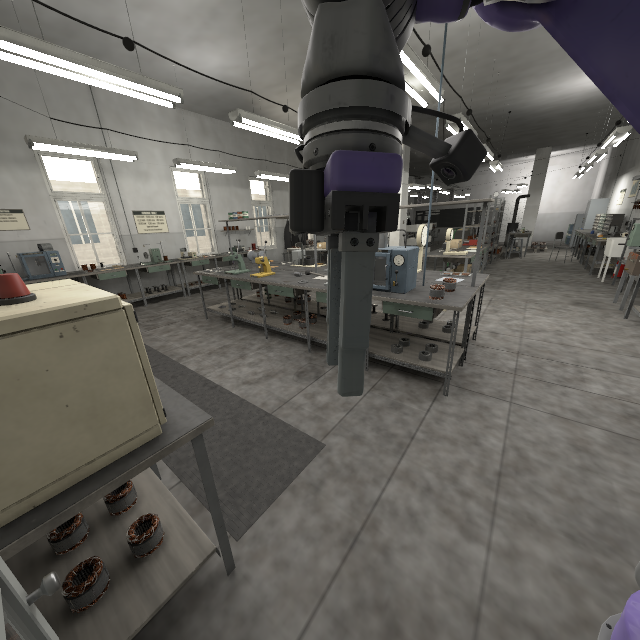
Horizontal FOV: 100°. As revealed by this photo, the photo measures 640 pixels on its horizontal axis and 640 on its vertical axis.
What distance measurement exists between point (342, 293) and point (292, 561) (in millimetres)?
1501

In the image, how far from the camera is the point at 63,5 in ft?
10.173

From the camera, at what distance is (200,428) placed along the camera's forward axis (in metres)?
0.885

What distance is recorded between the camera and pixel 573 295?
186.95 inches

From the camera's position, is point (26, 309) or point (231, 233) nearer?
point (26, 309)

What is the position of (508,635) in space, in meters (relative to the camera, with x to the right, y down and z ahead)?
(0.672, 1.126, 0.946)

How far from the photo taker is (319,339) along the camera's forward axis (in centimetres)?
300.7

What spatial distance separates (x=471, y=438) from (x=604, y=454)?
74.2 centimetres

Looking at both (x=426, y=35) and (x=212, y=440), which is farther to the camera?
(x=426, y=35)

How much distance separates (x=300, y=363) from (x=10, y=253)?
5.243 m

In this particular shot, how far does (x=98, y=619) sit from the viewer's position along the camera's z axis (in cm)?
88.7

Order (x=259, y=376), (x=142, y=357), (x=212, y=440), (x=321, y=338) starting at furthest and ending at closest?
(x=321, y=338) > (x=259, y=376) > (x=212, y=440) > (x=142, y=357)

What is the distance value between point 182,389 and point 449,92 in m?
7.621

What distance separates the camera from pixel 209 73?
4.594m

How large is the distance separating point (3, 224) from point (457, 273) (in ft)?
22.057

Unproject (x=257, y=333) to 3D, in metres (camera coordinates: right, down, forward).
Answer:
(-0.882, 0.191, 3.741)

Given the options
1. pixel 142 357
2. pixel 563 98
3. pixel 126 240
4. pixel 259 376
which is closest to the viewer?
pixel 142 357

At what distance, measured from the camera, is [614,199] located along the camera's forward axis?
849.1cm

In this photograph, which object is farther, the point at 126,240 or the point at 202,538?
the point at 126,240

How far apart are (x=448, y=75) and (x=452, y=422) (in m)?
6.391

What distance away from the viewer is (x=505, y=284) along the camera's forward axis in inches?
225.52

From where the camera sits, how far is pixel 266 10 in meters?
3.315

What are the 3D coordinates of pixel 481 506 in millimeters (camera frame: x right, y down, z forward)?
(835, 964, 1370)
